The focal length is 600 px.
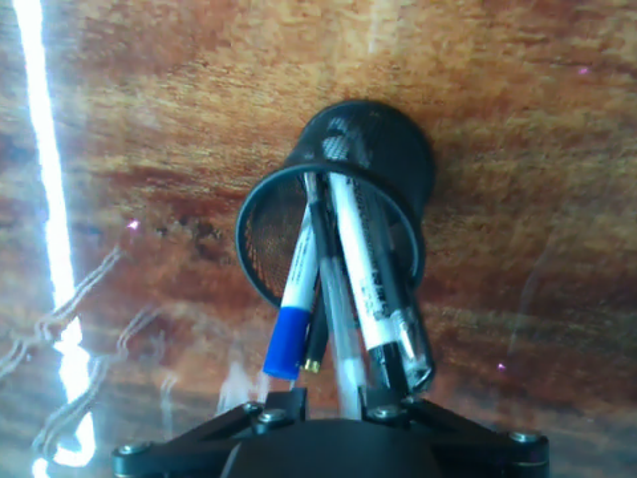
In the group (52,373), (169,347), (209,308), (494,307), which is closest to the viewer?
(494,307)

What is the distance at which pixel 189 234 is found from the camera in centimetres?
41.6

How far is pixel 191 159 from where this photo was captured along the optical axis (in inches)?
15.11

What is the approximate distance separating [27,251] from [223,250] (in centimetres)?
15.9

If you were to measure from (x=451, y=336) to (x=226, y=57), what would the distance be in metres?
0.231

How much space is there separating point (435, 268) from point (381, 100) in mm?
116

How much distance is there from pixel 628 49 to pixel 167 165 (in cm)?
27.3

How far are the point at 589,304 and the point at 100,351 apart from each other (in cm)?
37.5

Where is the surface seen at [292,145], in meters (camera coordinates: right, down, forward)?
(-0.016, -0.056, 0.361)

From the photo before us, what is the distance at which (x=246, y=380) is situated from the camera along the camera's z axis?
1.569 ft

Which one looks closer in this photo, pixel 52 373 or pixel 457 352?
pixel 457 352

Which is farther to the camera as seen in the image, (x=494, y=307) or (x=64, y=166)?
(x=64, y=166)

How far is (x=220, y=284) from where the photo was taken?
1.421 feet

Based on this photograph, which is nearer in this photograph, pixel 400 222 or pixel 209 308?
pixel 400 222

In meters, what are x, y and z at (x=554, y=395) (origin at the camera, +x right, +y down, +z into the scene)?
(0.163, 0.108, 0.411)

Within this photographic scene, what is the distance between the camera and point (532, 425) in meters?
0.429

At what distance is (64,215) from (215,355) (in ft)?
0.496

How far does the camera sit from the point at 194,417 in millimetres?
516

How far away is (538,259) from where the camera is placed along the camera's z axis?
1.185ft

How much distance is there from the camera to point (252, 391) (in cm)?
48.2

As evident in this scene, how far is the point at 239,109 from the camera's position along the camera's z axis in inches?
14.07

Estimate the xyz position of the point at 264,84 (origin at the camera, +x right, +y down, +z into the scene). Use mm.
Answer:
(-31, -89, 345)

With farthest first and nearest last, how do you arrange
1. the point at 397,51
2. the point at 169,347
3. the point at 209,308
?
the point at 169,347 > the point at 209,308 > the point at 397,51
